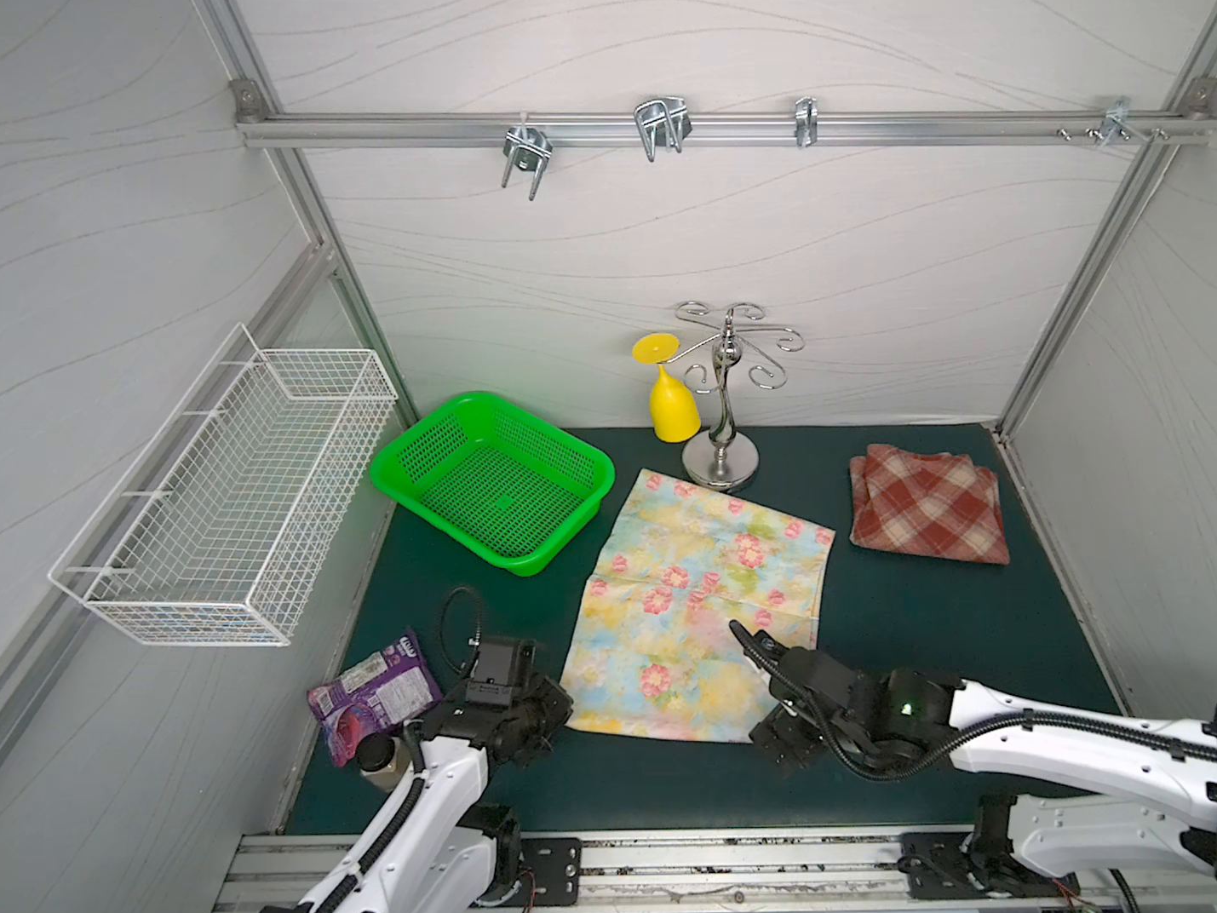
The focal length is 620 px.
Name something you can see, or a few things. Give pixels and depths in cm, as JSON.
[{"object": "red plaid skirt", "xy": [936, 505], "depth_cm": 108.9}, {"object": "metal hook clamp", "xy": [806, 123], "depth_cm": 80.3}, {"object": "aluminium crossbar rail", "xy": [253, 126], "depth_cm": 78.0}, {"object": "green plastic basket", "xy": [505, 480], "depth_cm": 114.7}, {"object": "white wire basket", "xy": [219, 530], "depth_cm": 69.4}, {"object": "metal bracket", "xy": [1116, 119], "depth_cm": 78.5}]
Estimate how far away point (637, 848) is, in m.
0.78
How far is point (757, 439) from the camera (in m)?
1.20
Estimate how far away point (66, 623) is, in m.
0.53
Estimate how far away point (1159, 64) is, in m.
0.80
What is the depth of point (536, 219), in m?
0.94
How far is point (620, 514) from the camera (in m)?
1.11
